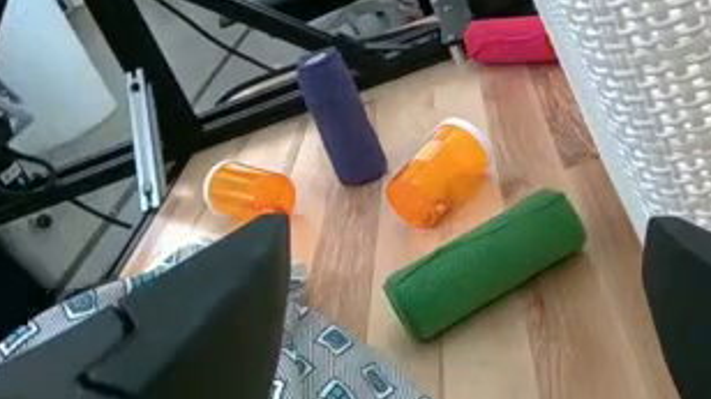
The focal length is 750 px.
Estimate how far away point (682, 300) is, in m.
0.094
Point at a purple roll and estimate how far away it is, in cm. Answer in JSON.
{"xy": [328, 86], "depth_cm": 55.1}
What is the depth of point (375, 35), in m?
0.873
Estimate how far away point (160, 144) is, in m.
0.764
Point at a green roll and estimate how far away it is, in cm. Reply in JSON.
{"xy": [472, 273], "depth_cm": 38.4}
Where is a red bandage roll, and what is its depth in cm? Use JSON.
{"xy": [502, 40], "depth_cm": 68.0}
